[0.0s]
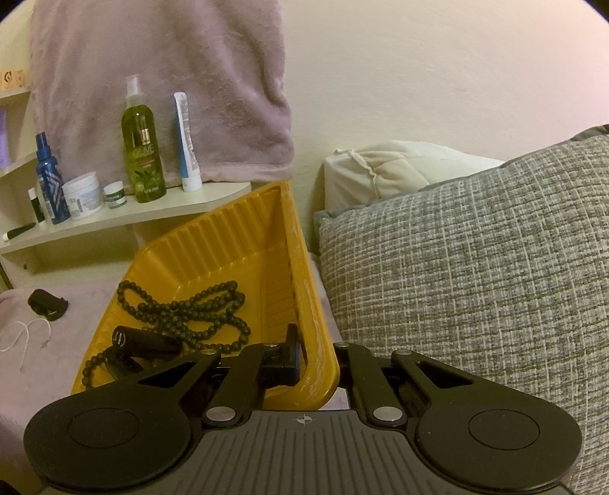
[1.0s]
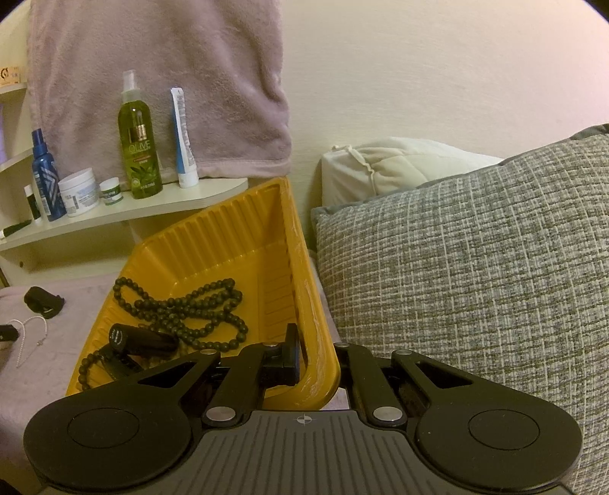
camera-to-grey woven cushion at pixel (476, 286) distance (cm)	17.6
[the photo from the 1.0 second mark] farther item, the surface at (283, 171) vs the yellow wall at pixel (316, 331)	surface at (283, 171)
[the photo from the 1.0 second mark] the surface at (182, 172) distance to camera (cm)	32.8
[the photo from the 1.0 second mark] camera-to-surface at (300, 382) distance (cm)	9.0
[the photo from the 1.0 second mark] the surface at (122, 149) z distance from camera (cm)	31.8
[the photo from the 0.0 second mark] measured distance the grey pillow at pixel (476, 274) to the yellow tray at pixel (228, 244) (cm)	23.2
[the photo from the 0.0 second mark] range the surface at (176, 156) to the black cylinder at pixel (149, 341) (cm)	26.6
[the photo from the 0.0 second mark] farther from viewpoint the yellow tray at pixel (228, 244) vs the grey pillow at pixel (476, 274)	yellow tray
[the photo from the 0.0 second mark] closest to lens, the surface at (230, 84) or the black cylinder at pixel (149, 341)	black cylinder at pixel (149, 341)
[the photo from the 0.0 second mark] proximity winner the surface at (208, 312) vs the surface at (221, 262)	surface at (208, 312)
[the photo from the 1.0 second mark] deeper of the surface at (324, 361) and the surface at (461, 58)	surface at (461, 58)
